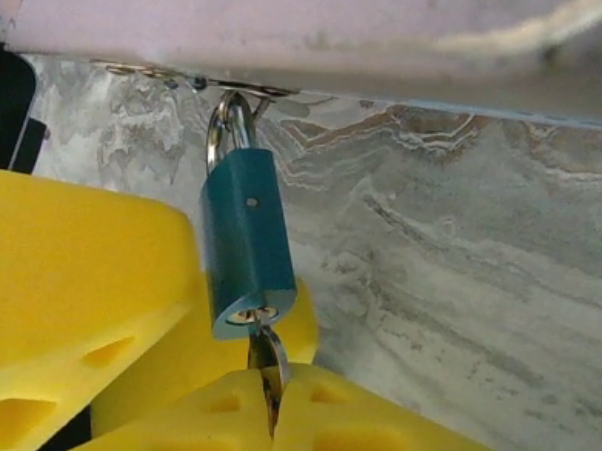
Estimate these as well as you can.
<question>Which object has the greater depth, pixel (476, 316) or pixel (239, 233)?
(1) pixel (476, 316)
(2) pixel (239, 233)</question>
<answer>1</answer>
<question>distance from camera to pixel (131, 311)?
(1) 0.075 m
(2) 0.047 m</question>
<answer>1</answer>
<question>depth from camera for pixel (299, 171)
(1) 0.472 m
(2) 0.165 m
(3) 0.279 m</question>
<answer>2</answer>
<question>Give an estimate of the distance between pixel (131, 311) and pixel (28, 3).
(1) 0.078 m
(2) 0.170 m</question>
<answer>1</answer>
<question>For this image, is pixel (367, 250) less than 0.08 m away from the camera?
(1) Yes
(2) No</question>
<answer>2</answer>
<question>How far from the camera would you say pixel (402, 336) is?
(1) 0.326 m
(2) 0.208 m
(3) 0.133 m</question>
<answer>3</answer>
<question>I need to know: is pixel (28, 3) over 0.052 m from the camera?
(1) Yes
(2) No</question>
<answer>1</answer>
